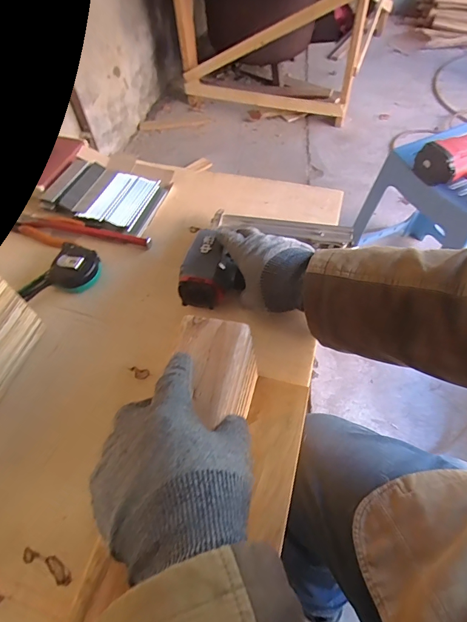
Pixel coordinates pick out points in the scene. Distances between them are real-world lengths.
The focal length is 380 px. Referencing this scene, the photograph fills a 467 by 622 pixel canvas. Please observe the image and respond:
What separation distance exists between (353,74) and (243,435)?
1571 mm

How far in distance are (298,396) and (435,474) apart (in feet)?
0.613

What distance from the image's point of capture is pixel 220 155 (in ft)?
5.296

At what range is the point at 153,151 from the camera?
1.651 meters

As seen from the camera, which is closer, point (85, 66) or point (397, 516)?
point (397, 516)

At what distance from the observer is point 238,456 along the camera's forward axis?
0.253m

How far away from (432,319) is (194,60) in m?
1.727

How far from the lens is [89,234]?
586 millimetres

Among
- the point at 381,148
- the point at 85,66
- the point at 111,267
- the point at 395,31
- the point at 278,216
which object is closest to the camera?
the point at 111,267

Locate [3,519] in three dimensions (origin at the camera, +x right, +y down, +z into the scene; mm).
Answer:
(-231, 210, 379)

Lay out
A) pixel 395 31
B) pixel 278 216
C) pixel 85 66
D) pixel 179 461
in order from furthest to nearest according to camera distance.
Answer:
pixel 395 31, pixel 85 66, pixel 278 216, pixel 179 461

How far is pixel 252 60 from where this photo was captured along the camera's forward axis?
5.692 ft

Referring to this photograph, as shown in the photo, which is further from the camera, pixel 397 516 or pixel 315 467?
pixel 315 467

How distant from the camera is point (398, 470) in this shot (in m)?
0.454

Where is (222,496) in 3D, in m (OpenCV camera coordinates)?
(-0.006, 0.110, 0.223)

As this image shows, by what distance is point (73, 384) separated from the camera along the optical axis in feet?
1.490

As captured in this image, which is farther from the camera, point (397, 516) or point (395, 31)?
point (395, 31)

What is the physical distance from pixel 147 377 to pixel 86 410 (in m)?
0.078

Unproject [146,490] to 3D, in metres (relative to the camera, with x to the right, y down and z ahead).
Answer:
(-0.052, 0.108, 0.226)

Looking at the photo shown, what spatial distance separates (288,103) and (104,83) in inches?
28.74

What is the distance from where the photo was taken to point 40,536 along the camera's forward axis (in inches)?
14.64

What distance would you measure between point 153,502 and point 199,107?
1806 mm

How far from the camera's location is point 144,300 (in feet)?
1.721
